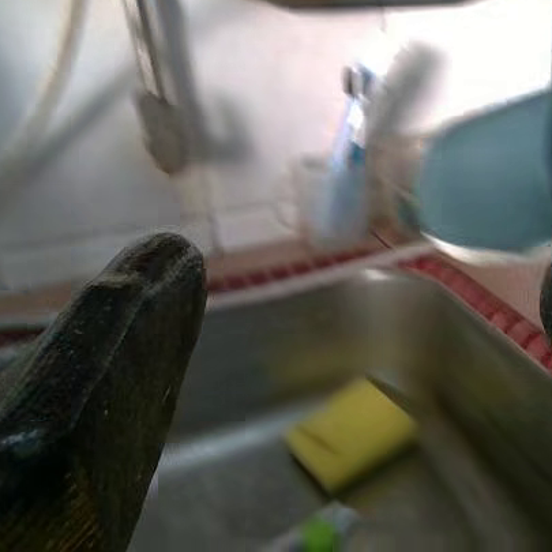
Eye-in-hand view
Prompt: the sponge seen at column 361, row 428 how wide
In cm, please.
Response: 6.7 centimeters

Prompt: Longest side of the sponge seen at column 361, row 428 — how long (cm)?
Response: 9.4 centimeters

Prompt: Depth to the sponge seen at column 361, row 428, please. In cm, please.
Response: 47.0 centimeters

